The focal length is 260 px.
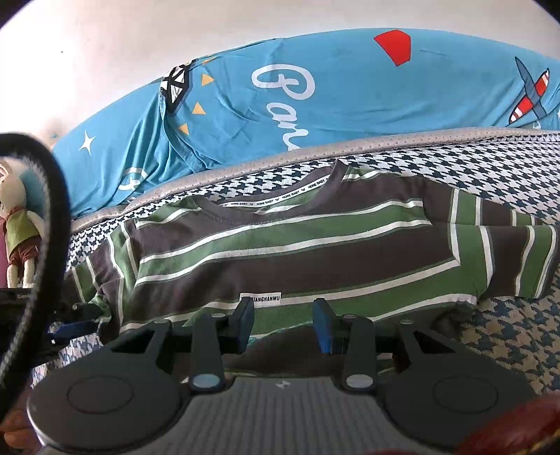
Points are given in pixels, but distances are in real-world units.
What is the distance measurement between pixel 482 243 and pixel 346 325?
0.15 m

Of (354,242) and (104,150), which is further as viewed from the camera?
(104,150)

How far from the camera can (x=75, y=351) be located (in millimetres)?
228

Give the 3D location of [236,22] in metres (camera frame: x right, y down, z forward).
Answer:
(-0.071, -0.346, 0.298)

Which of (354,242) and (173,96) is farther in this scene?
(173,96)

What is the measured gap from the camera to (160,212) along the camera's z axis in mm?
299

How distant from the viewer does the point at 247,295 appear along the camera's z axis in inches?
8.85

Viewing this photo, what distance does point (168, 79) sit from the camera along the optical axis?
1.005ft

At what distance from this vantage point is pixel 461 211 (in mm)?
219

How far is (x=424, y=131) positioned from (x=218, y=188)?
1.011 ft

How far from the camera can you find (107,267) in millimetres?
297

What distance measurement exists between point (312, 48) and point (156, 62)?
26.5 cm

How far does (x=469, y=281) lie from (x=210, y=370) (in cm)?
18.6

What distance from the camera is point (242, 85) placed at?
0.999ft

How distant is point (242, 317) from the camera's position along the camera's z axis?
0.10 meters

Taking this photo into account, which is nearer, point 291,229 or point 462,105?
point 291,229

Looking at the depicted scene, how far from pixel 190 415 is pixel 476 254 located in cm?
20.9

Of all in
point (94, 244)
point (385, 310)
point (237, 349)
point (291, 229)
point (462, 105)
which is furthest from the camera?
point (94, 244)

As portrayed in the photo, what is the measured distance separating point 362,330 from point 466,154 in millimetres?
335

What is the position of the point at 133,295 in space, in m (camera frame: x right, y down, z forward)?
(-0.161, 0.057, 0.247)

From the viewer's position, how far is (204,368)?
6.1cm

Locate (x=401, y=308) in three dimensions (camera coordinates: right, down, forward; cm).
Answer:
(8.7, 4.8, 17.3)

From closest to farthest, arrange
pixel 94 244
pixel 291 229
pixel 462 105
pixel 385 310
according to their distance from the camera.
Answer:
pixel 385 310 < pixel 291 229 < pixel 462 105 < pixel 94 244
